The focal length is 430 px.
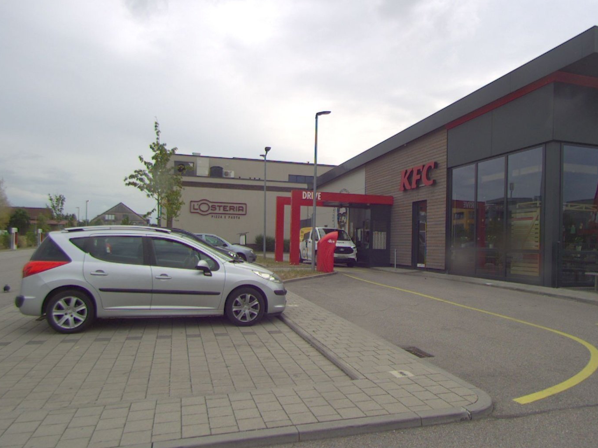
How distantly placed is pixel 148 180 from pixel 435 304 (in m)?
11.7

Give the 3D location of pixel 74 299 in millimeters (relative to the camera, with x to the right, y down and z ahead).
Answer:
(-3204, 1038, 6197)

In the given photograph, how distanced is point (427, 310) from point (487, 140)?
8789 millimetres

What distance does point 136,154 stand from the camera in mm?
16280

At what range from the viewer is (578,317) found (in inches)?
304

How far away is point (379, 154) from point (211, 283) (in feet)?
57.3

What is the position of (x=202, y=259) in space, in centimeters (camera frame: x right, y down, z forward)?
(-152, 55, 684)

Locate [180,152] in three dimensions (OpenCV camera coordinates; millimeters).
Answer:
(-12365, -7196, 45640)

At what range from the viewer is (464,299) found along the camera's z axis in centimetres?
972

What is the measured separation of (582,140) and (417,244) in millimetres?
10875

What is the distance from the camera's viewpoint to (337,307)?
28.3 feet

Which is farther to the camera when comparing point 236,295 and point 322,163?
point 322,163

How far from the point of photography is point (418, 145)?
19.1 meters

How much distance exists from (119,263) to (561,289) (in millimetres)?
10564

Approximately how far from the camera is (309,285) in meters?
12.3

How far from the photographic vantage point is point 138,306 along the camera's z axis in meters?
6.50

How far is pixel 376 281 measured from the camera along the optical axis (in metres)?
13.1

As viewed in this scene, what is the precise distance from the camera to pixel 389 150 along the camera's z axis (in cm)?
2161

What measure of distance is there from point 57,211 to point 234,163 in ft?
69.1

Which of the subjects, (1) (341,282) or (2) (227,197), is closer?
(1) (341,282)

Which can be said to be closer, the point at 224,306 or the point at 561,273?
the point at 224,306

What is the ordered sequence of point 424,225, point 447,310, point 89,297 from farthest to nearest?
point 424,225
point 447,310
point 89,297

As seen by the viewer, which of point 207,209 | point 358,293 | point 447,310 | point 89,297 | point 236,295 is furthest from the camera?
point 207,209
